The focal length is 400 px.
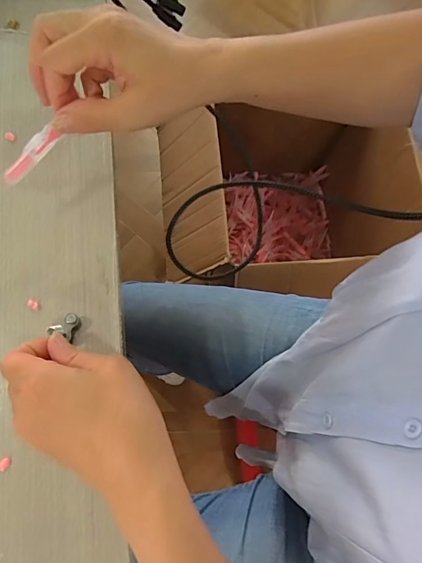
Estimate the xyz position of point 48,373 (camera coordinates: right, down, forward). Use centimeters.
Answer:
(-8.8, 5.0, 19.6)

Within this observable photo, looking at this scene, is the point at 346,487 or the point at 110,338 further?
the point at 110,338

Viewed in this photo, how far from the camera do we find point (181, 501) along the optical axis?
189 mm

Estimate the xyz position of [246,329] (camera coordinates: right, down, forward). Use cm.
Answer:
(3.9, 6.3, 50.0)

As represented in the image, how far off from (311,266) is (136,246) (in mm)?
536

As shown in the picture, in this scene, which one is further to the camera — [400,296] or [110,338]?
[110,338]

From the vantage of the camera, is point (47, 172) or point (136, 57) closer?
point (136, 57)

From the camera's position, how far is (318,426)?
0.314 metres

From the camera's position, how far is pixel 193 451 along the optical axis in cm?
92.3

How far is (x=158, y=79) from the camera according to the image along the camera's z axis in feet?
0.827

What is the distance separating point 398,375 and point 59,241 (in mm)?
253

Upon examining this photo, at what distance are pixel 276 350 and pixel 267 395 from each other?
0.056 meters

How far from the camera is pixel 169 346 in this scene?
53.7cm

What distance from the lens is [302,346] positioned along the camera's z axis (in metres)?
0.391

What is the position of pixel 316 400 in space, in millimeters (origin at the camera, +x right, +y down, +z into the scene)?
(78, 95, 318)

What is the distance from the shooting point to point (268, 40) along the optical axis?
283 mm

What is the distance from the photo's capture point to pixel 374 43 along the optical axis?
30.7cm

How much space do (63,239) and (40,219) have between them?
0.089 ft

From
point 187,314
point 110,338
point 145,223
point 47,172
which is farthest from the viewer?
point 145,223

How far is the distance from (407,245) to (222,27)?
4.416 ft

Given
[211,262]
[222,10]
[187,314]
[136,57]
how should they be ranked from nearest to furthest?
[136,57]
[187,314]
[211,262]
[222,10]

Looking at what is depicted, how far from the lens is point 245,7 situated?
1.355 meters

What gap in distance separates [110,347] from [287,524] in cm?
24.7
